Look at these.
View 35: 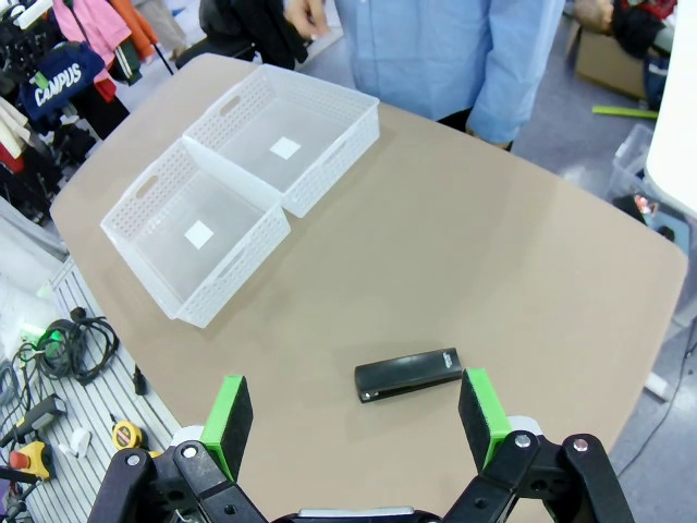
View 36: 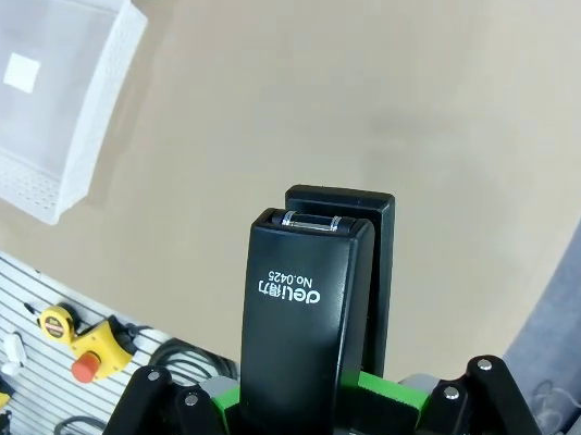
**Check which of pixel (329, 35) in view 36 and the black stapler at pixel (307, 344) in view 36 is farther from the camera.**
pixel (329, 35) in view 36

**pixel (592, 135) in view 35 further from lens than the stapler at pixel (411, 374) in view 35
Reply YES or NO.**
YES

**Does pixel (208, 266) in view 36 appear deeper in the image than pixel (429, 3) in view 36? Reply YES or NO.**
YES

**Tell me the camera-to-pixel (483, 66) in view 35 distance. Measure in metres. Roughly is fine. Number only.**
0.58

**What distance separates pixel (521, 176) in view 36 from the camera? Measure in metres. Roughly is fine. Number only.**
0.36

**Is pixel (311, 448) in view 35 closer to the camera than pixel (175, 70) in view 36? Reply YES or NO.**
NO

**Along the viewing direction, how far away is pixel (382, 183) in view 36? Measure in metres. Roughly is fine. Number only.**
0.37

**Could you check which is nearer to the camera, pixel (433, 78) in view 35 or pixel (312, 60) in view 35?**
pixel (433, 78) in view 35

